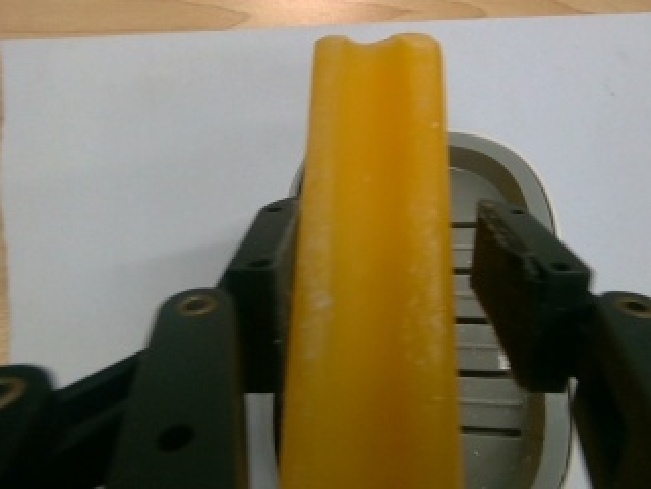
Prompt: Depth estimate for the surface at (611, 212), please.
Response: The depth is 205 millimeters.

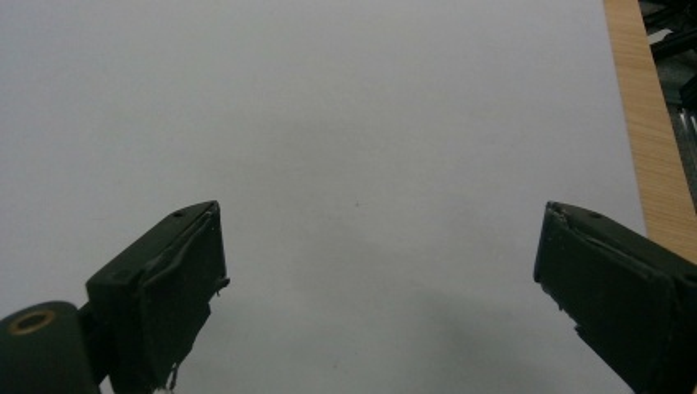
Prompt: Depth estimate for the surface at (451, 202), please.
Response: The depth is 150 millimeters.

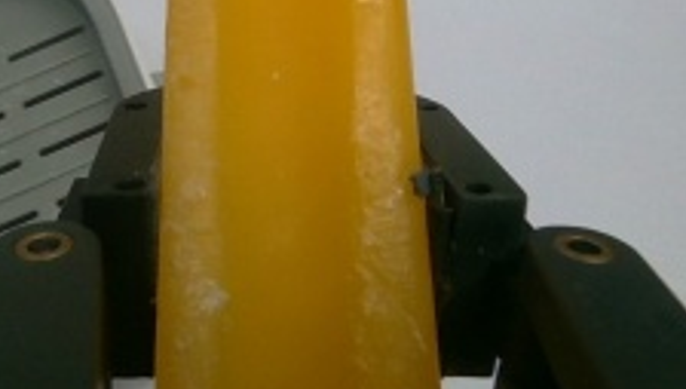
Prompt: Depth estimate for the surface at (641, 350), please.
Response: The depth is 67 millimeters.

